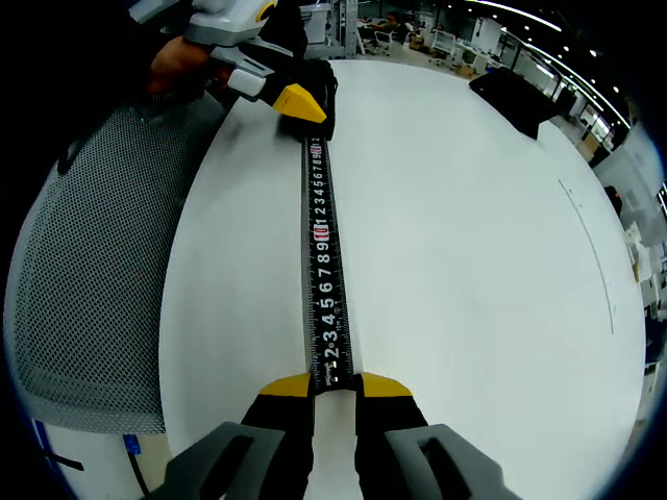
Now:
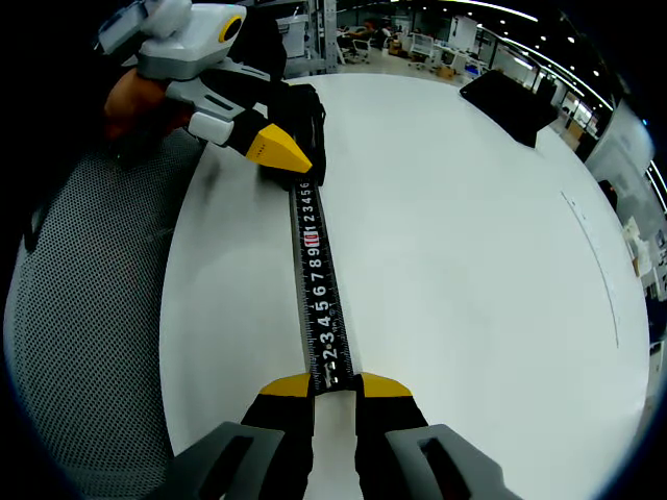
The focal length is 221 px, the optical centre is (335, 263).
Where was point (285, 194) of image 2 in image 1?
[299, 147]
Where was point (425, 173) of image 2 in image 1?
[426, 142]
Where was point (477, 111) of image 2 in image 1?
[486, 105]
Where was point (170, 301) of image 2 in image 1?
[184, 227]
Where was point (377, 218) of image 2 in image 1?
[378, 169]
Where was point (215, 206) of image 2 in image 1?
[236, 154]
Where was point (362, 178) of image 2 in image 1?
[368, 140]
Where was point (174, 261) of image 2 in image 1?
[193, 196]
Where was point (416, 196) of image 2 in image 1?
[415, 158]
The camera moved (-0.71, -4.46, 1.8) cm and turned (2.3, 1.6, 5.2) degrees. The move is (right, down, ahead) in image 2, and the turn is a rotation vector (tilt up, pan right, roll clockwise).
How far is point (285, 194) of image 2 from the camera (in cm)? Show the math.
In image 1: (299, 147)
Lens distortion: too large to triangulate
Depth by eye: about 18.9 cm
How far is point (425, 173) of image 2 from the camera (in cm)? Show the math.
In image 1: (426, 142)
Lens distortion: too large to triangulate
Depth by eye: about 19.6 cm
